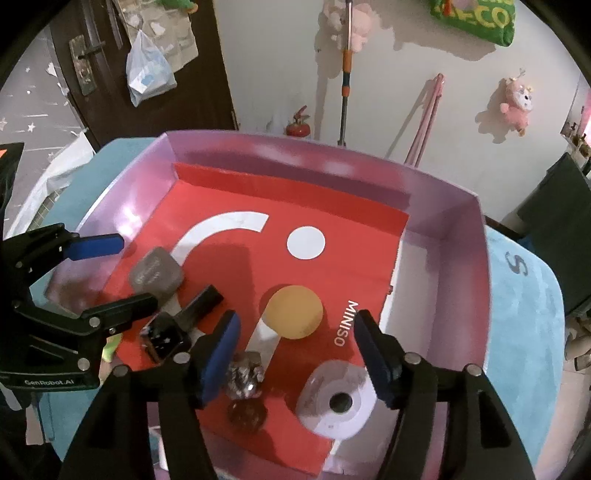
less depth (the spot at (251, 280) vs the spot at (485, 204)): the spot at (251, 280)
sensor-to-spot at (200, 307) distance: 6.1 in
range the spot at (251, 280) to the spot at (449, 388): 6.1 in
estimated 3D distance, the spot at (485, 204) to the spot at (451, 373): 55.2 in
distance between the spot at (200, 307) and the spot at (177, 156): 7.3 in
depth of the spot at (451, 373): 2.6 in
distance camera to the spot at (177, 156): 8.8 in
